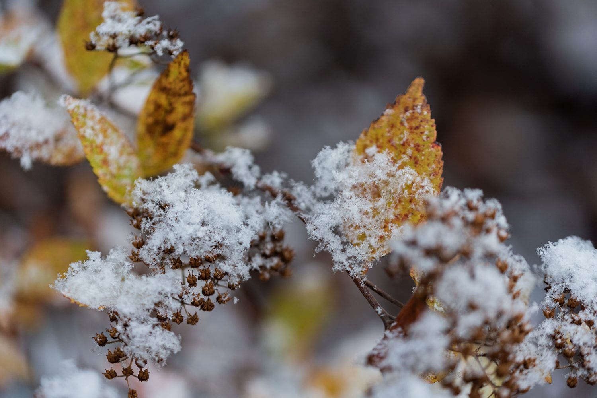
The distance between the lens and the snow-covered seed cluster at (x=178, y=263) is 126 mm.
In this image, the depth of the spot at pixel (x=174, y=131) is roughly 141 mm.
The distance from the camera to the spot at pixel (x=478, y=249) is 112 mm.
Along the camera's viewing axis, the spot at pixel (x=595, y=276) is 133 mm out.
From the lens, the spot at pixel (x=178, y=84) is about 132 mm away.
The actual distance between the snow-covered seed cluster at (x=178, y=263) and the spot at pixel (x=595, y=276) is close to 93 mm.
